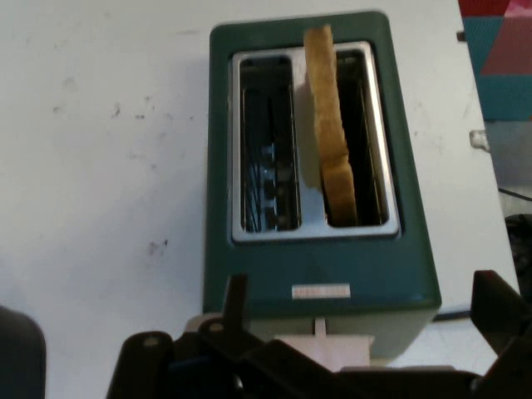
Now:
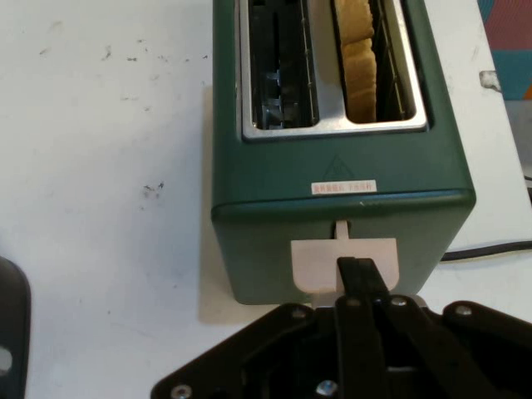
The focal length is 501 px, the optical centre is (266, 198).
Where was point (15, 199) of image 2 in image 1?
[31, 255]
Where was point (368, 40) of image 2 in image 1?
[345, 156]
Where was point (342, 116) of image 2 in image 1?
[322, 221]
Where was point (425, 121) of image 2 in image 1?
[397, 227]
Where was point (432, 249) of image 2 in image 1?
[407, 335]
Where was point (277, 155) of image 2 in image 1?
[262, 257]
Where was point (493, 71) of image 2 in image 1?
[483, 131]
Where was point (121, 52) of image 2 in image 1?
[130, 110]
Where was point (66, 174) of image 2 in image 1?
[77, 232]
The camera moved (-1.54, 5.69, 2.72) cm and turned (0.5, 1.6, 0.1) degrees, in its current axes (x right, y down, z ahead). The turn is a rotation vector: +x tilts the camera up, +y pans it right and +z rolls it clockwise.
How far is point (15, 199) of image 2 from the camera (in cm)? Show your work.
Match in image 1: (31, 255)
Lens distortion: small
Without the rotation = (31, 255) rotated by (-0.5, -1.6, -0.1) degrees = (14, 261)
Shift in y = 261 − 199 = 62 px
Pixels from centre = 261 − 198 = 63 px
Depth = (focal length × move down − pixels from centre × move ahead) / shift = (501 × 5.69 − 63 × 2.72) / 62 = (2850.69 − 171.36) / 62 = 2679.33 / 62 = 43.2 cm
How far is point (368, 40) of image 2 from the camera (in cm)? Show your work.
Match in image 1: (345, 156)
Lens distortion: small
Without the rotation = (345, 156) rotated by (-0.5, -1.6, -0.1) degrees = (331, 160)
Shift in y = 160 − 40 = 120 px
Pixels from centre = 160 − 198 = -38 px
Depth = (focal length × move down − pixels from centre × move ahead) / shift = (501 × 5.69 − (-38) × 2.72) / 120 = (2850.69 − (-103.36)) / 120 = 2954.05 / 120 = 24.6 cm
